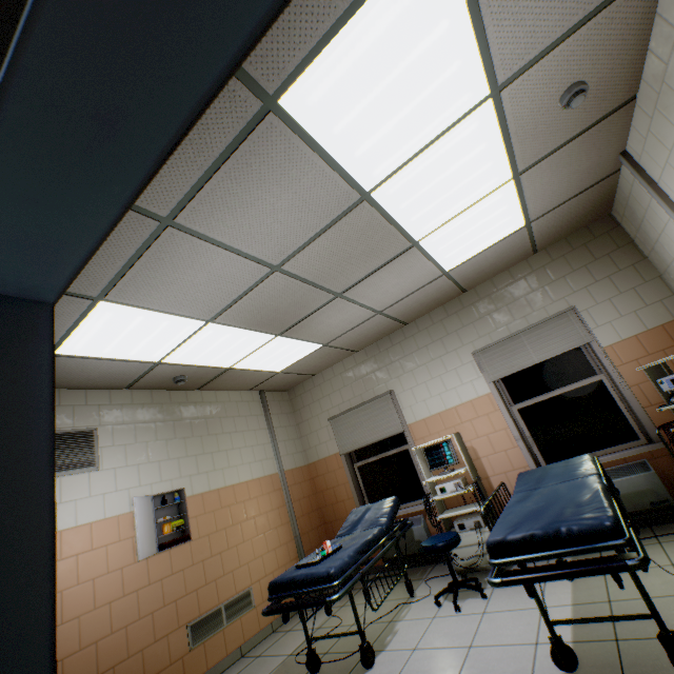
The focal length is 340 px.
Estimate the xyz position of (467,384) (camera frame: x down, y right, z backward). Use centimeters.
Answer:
(68, 186, -482)

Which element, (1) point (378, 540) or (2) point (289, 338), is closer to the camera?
(1) point (378, 540)

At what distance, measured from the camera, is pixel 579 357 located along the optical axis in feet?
14.0

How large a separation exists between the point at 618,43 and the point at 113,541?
5.80m

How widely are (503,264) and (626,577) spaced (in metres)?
3.44

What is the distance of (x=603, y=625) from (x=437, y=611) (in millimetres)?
1505

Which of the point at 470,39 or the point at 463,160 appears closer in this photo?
the point at 470,39

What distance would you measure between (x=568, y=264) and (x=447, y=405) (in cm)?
244

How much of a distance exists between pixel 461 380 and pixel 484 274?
1526 mm

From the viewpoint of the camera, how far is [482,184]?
288 cm

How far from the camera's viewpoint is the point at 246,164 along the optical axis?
79.4 inches

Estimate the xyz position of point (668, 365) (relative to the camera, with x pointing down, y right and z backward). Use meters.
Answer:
(0.32, 3.61, -3.67)

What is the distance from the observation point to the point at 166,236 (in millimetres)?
2307

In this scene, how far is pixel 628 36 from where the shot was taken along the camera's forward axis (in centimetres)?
205

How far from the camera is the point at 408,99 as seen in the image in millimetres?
1967

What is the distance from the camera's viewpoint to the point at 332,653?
10.7 ft

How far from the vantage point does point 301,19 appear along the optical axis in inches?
58.1

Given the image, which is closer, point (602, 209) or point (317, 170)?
point (317, 170)

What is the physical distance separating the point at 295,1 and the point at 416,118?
958 mm

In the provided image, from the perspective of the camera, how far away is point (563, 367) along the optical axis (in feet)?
14.3

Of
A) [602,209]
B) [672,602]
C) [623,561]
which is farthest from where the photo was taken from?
[602,209]

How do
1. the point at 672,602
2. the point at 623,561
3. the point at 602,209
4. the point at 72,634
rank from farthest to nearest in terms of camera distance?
the point at 602,209, the point at 72,634, the point at 672,602, the point at 623,561

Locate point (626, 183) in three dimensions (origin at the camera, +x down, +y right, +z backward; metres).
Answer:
(-1.55, 2.92, -3.40)
